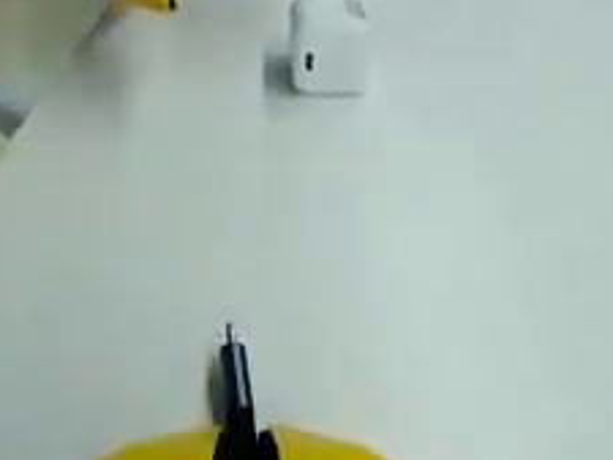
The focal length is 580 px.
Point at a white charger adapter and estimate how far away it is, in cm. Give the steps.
Location: (331, 23)
Edges: (290, 44), (369, 44)
Span in pixels = 369 − 290 = 79 px
Real span ≈ 3.6 cm
Distance from the camera = focal length × real span / span in pixels = 580 × 3.6 / 79 = 26.4 cm
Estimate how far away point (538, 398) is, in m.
0.132
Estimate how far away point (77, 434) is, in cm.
13.0
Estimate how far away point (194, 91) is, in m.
0.278
